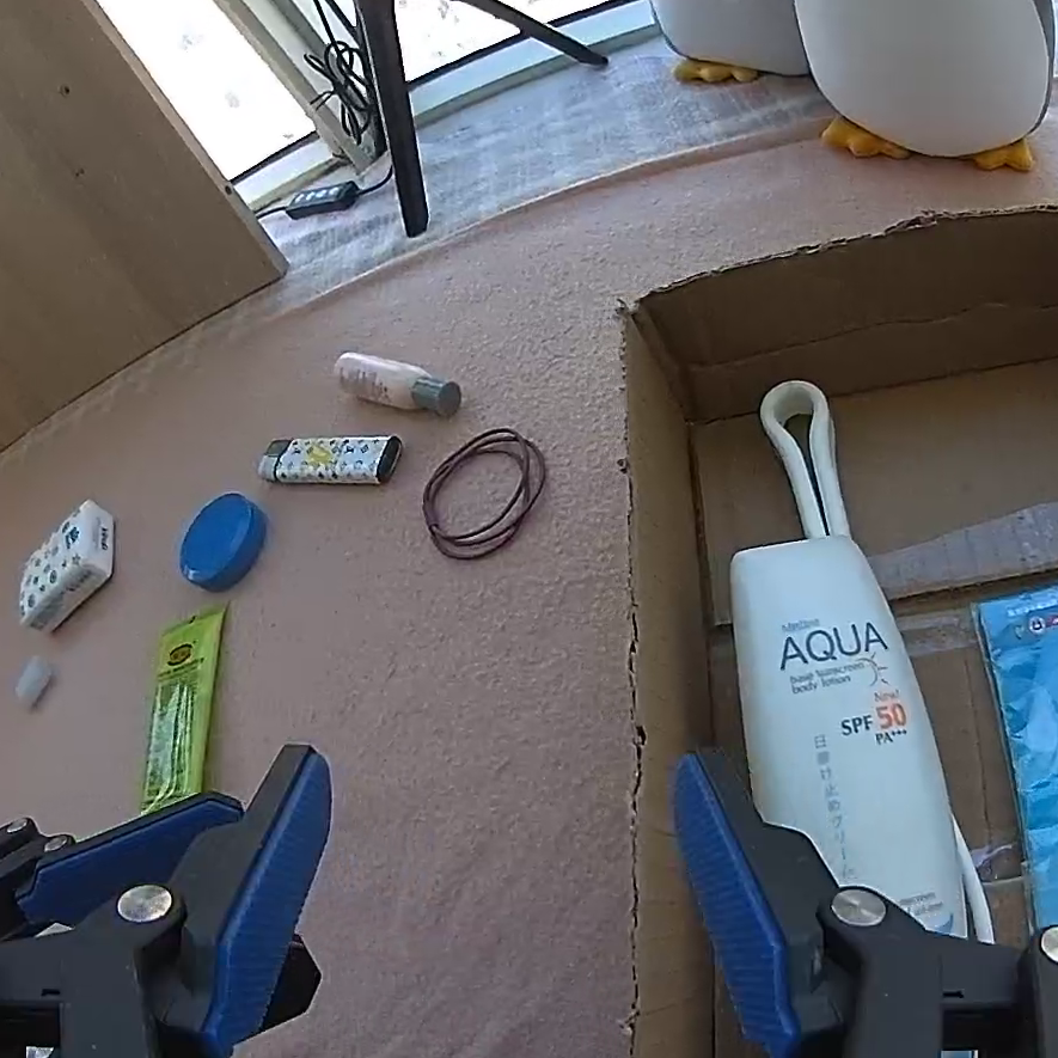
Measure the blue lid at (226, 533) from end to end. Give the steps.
Actual size ~ 5.0 cm
Edges: (199, 589), (245, 497)
Size in the image = sqrt((245 - 199)**2 + (589 - 497)**2) = 103 px
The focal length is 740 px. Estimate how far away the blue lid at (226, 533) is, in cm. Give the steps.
Distance from the camera = focal length * actual size / size in the image = 740 * 5.0 / 103 = 35.9 cm
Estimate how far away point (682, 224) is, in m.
0.314
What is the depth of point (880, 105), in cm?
24.7
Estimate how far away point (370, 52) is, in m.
0.350
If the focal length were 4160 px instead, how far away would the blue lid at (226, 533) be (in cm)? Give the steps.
Distance from the camera = focal length * actual size / size in the image = 4160 * 5.0 / 103 = 201.9 cm
